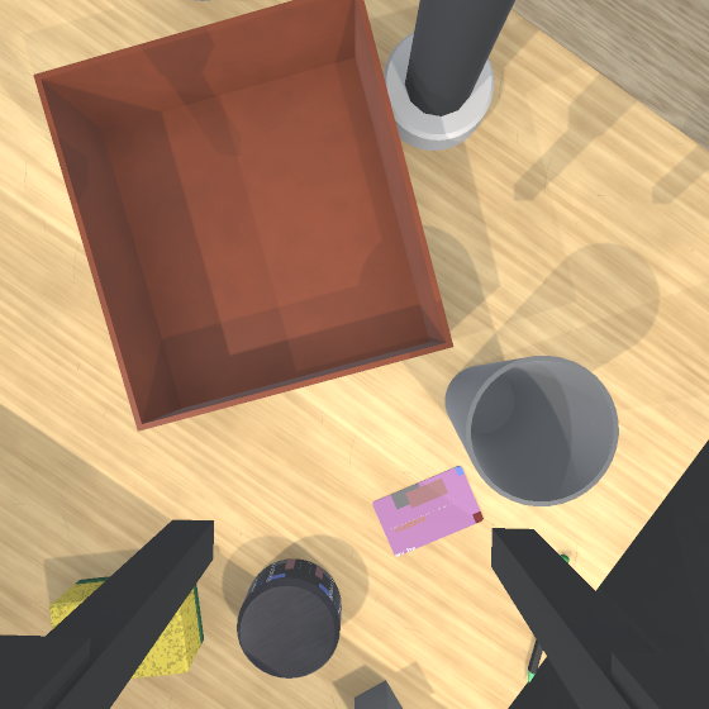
### how far left right up down to get on the can
Reply in plain English.
Relative to where the gripper currently aims, the can lies 0.052 metres to the left and 0.158 metres down.

### Before grasping the cup, what lateral and vertical alignment move is needed? Reply in plain English.
Getting the TCP in line with the cup takes 0.139 metres to the right and 0.000 metres up.

### Straight-line distance, gripper fingertips to the card? Reply in plain English.
From the fingertips, the distance to the card comes to 0.242 metres.

### Exercise: find the lateral displacement from the fingertips to the bin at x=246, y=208. Reply in plain English.
The TCP must translate sideways to align with the bin, by 0.093 metres to the left.

